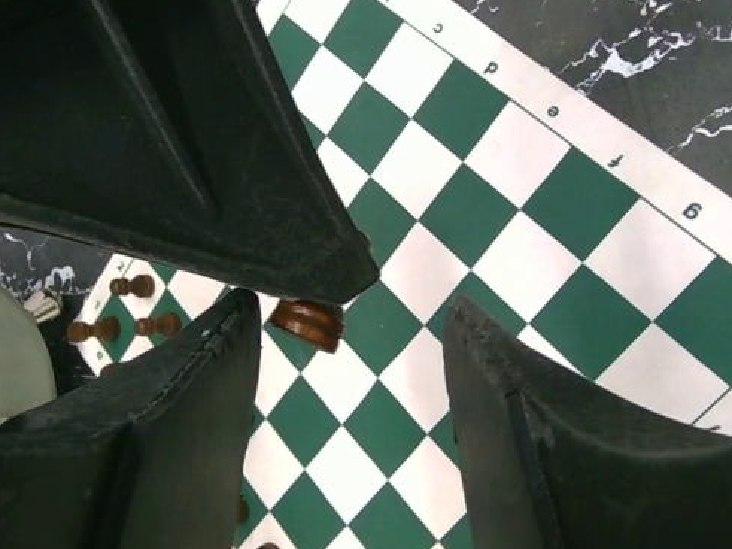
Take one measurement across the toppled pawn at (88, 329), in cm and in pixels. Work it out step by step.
Actual span ≈ 3.2 cm
Edge pixels: (69, 329), (120, 329)
Span in the image = 120 - 69 = 51 px
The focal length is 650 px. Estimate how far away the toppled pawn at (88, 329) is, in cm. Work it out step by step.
Depth = focal length · actual span / span in the image = 650 · 3.2 / 51 = 40.8 cm
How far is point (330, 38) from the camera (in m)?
0.359
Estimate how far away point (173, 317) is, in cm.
40.8
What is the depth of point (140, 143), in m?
0.116
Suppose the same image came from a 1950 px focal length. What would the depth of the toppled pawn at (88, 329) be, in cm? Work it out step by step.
Depth = focal length · actual span / span in the image = 1950 · 3.2 / 51 = 122.4 cm
